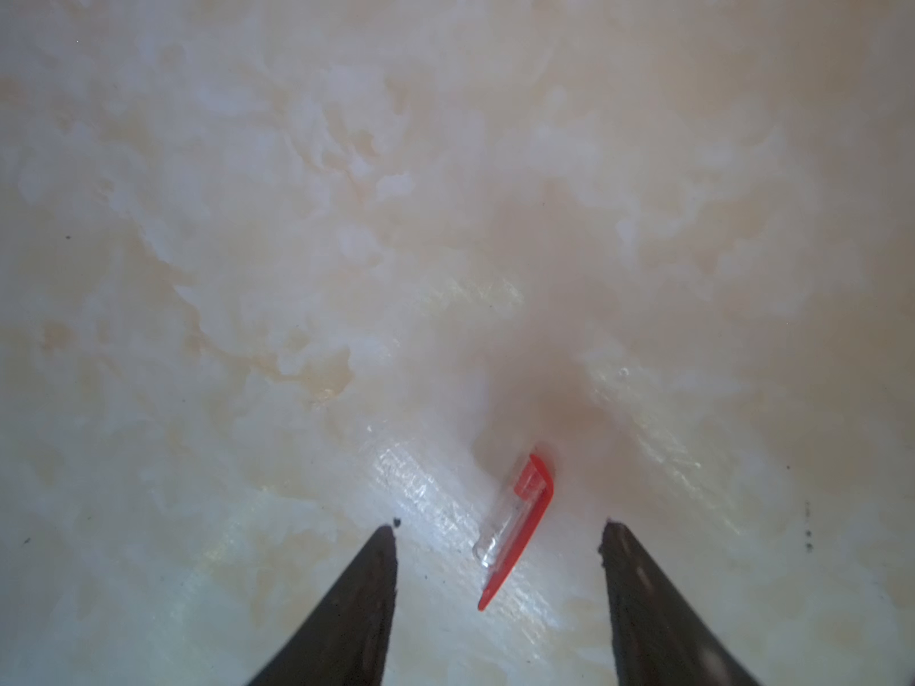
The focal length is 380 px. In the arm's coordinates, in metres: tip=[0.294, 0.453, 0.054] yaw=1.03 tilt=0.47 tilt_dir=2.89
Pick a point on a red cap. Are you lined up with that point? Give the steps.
Red cap: at (524, 505)
Spot straight below the gripper: (509, 485)
Error right in the picture ≈ 0.004 m
Error up in the picture ≈ -0.005 m
Picture right, in the arm's axes = (cos(yaw), sin(yaw)) = (cos(1.03), sin(1.03)) = (0.515, 0.857)
Picture up, in the arm's axes = (-sin(yaw), cos(yaw)) = (-0.857, 0.515)
Move = error right * picture right + error up * picture up = 0.004 * (0.515, 0.857) + (-0.005) * (-0.857, 0.515) = (0.006, 0.001) m
New position = tip + move = (0.294, 0.453) + (0.006, 0.001) = (0.300, 0.454) m
Length of the move = sqrt(0.006^2 + 0.001^2) = 0.006 m
Lined up (within 0.02 m)? 0.006 < 0.02, so yes
